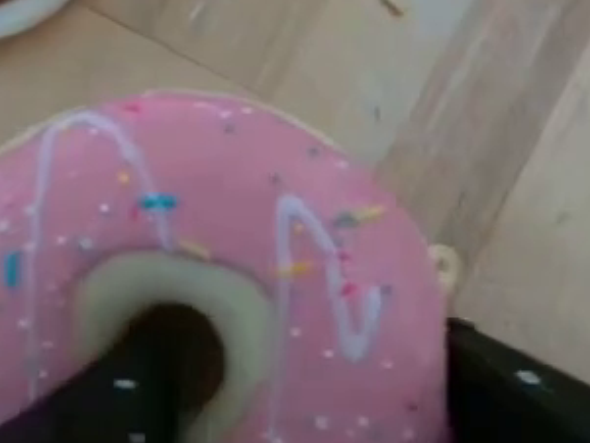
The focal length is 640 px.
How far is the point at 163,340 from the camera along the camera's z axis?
0.303 feet

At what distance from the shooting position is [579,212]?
118mm

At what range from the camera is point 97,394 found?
7.4cm

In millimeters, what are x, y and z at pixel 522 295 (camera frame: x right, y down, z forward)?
(40, 13, 116)

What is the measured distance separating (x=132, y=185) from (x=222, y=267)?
0.016 meters

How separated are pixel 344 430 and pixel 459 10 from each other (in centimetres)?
7.8

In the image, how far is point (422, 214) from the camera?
11.5cm

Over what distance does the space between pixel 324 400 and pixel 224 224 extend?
0.085ft

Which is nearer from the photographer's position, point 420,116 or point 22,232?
point 22,232

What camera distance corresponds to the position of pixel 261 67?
11.5cm

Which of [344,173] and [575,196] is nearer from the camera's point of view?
[344,173]

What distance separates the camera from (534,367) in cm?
8.8

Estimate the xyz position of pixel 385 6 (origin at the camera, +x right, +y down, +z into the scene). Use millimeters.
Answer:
(16, -39, 118)

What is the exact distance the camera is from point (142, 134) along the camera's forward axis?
83 mm

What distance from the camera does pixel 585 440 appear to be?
0.067 meters

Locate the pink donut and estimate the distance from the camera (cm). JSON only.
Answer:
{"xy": [181, 330], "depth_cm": 9.0}

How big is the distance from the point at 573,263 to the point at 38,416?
9.3 cm
